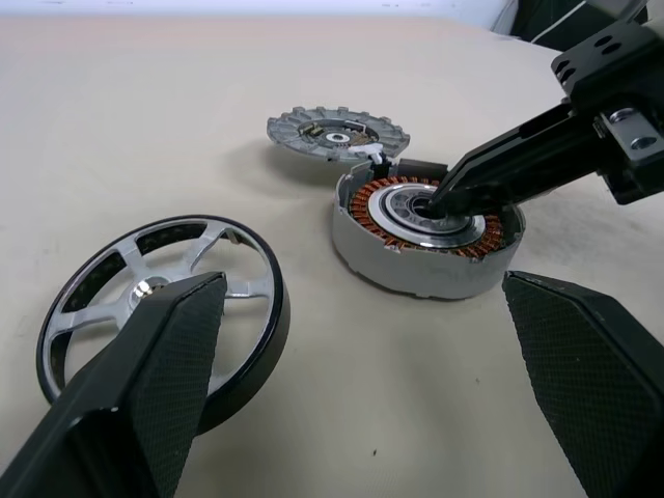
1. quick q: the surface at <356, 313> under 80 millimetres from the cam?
No.
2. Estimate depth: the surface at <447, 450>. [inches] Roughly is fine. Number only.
5
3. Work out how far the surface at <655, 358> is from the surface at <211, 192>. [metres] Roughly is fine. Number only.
0.22
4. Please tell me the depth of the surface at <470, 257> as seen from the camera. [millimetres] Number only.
164
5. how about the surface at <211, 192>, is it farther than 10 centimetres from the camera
Yes.
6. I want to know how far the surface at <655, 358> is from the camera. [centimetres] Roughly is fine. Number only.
6
